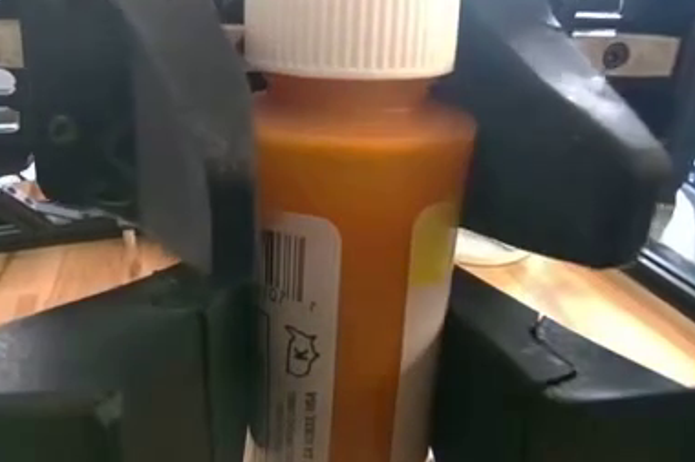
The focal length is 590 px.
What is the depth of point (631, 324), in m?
0.446
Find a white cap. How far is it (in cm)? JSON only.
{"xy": [352, 8], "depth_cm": 6.5}
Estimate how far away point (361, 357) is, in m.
0.074
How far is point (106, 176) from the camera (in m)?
0.112
